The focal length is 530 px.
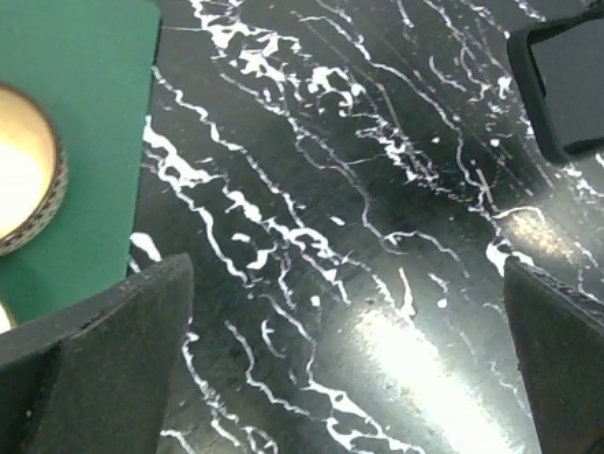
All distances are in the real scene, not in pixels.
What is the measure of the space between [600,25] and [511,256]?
172 mm

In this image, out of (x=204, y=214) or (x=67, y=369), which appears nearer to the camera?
(x=67, y=369)

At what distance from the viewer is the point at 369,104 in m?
0.410

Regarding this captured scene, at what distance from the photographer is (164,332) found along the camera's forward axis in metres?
0.131

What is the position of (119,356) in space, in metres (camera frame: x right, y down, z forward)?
(-0.035, 0.025, 0.107)

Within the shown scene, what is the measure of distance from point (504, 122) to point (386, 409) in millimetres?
239

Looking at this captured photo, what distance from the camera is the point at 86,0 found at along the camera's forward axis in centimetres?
41.8

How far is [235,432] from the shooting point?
1.147ft

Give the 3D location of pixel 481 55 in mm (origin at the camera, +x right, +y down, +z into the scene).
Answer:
(150, -144, 427)

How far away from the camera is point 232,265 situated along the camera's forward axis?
375mm

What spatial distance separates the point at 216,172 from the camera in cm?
39.1

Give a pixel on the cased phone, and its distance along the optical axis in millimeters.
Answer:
(601, 77), 280 millimeters

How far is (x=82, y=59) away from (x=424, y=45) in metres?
0.264

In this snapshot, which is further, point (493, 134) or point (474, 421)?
point (493, 134)

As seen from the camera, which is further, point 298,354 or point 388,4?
point 388,4

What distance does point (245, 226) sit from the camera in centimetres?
38.2

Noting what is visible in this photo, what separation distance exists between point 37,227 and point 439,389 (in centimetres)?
27.4

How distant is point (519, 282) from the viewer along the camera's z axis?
132 millimetres
